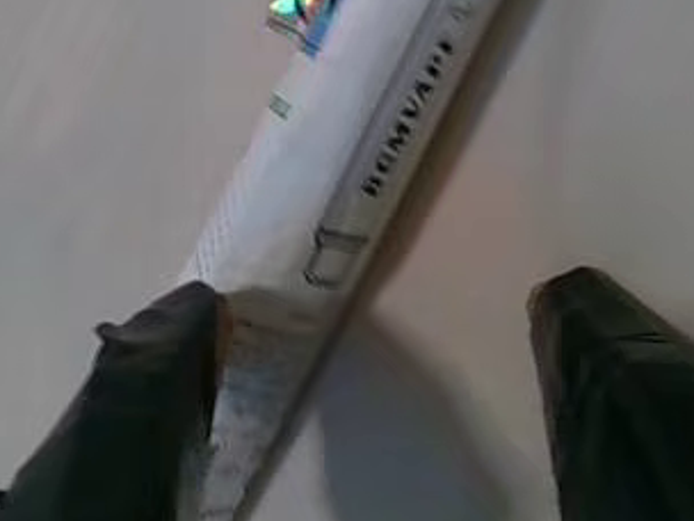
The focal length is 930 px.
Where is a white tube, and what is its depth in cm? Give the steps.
Position in the image: (304, 211)
Opposite edges: (296, 60), (435, 129)
Apparent size = √((435 − 296)² + (129 − 60)²) = 155 px
Actual size ≈ 1.9 cm
Distance from the camera = focal length × actual size ÷ apparent size = 930 × 1.9 ÷ 155 = 11.4 cm
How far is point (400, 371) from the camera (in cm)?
11.6
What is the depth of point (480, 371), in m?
0.11
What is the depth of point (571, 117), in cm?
10.3
